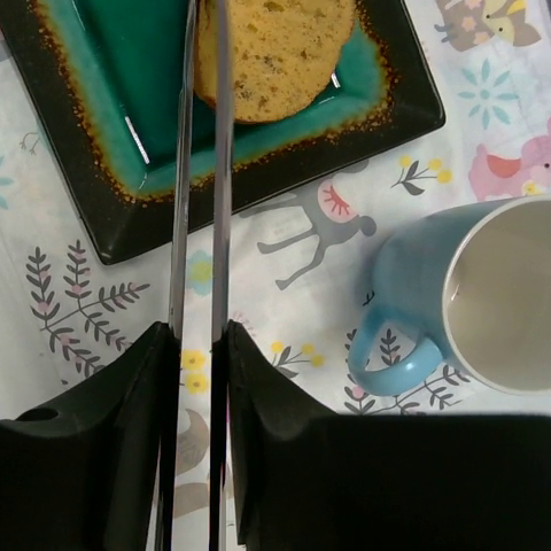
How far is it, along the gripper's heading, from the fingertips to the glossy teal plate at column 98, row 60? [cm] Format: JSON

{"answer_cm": 17.0}

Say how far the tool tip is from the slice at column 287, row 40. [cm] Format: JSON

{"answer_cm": 14.7}

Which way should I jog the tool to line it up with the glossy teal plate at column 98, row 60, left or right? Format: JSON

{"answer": "left"}

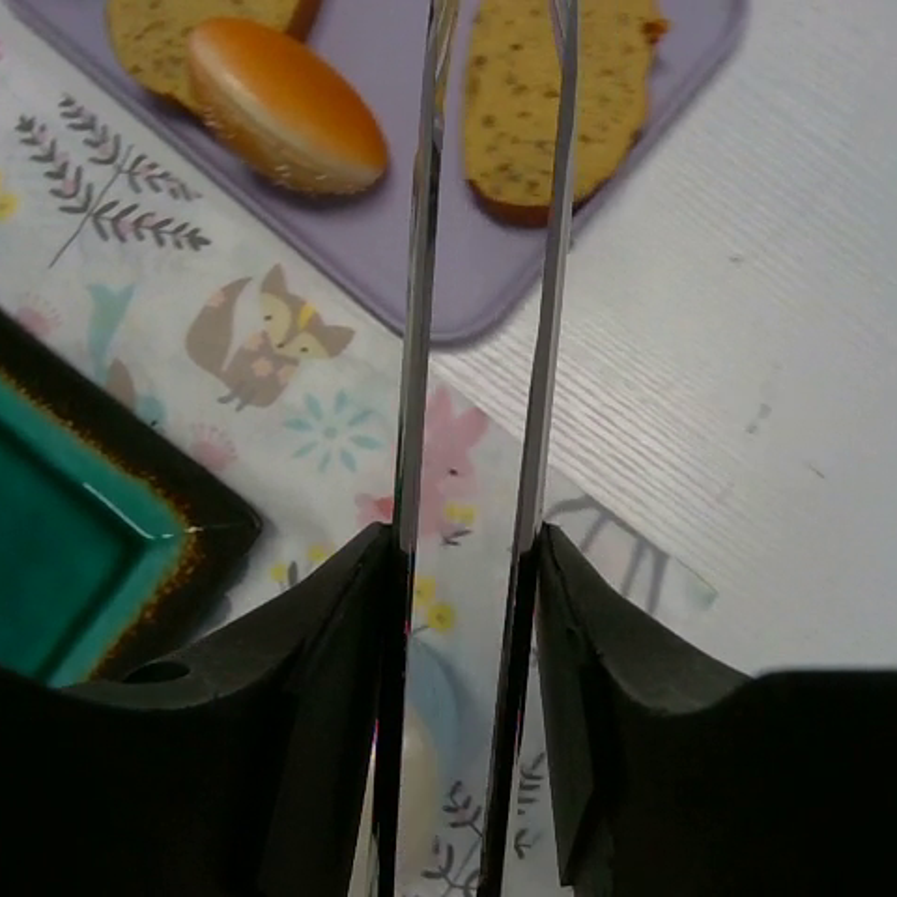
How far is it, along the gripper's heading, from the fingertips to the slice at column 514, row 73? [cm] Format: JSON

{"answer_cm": 23.0}

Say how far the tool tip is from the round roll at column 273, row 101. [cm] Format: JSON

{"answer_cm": 20.6}

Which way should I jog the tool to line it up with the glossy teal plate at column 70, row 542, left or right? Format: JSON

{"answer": "left"}

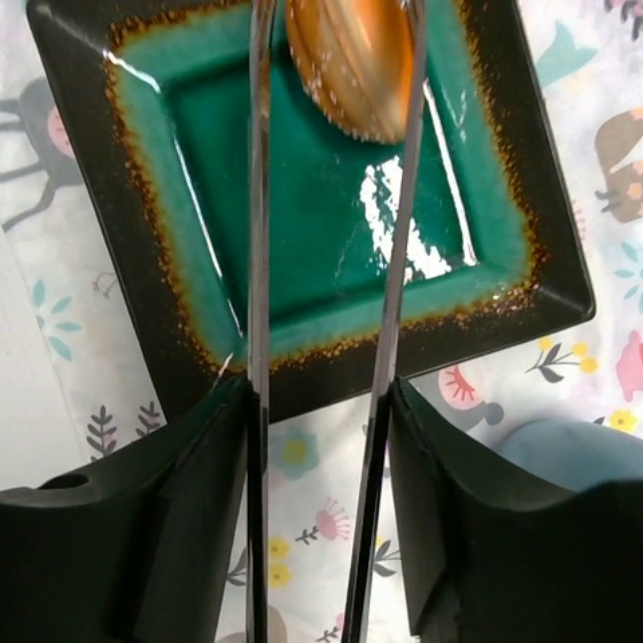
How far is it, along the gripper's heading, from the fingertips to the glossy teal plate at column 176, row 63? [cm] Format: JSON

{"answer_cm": 15.7}

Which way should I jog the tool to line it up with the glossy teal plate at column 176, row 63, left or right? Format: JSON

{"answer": "left"}

